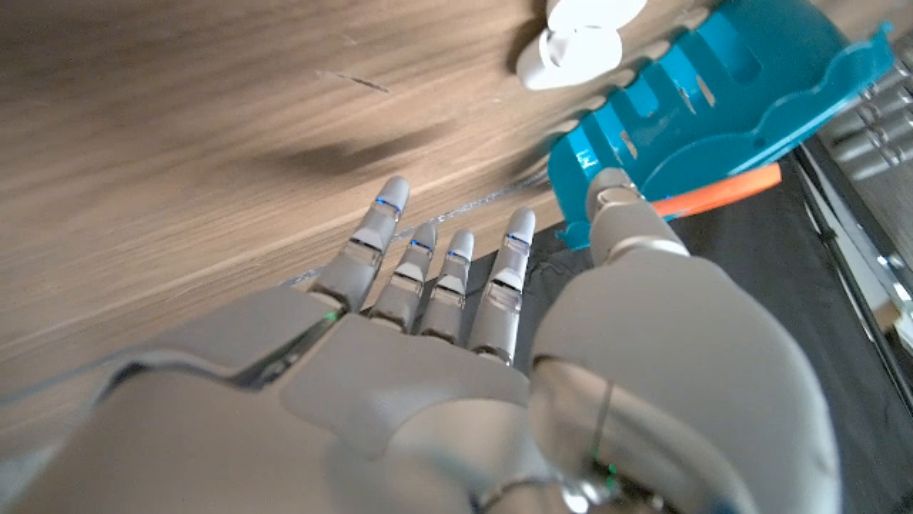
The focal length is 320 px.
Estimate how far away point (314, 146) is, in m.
0.176
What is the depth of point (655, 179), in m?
0.243
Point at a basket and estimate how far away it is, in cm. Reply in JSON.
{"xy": [728, 100], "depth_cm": 20.7}
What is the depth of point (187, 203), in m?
0.173
